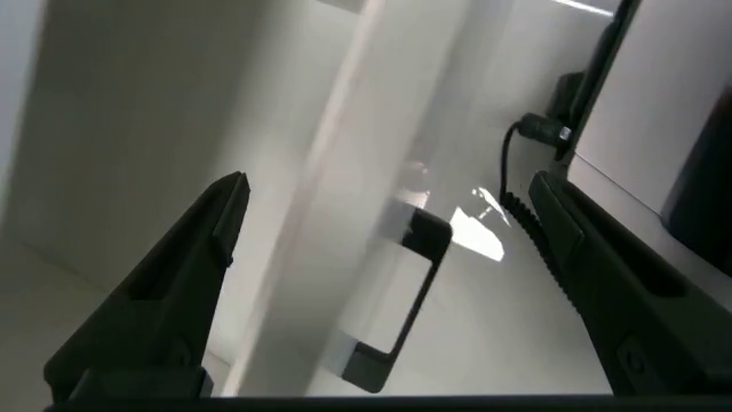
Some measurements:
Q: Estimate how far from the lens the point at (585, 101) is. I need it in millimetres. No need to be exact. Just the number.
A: 365
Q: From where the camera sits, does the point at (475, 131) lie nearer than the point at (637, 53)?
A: Nope.
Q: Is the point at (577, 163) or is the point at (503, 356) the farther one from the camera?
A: point at (503, 356)
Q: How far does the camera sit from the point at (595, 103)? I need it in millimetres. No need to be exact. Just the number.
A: 350
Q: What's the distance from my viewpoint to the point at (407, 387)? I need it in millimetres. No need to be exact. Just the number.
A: 632
